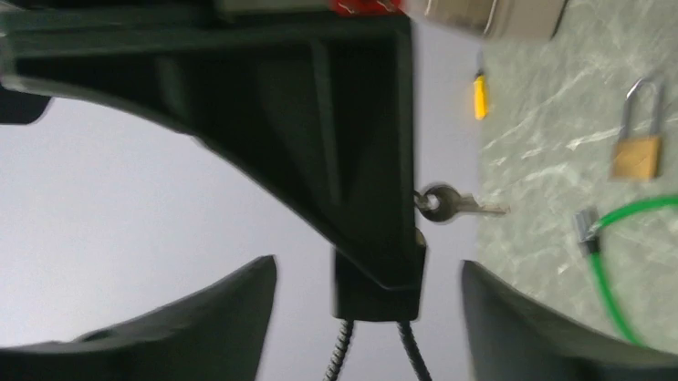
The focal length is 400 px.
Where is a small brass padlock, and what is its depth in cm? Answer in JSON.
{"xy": [638, 150], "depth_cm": 43.3}
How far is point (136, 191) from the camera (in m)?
0.672
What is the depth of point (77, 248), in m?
0.653
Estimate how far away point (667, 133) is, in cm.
41.4
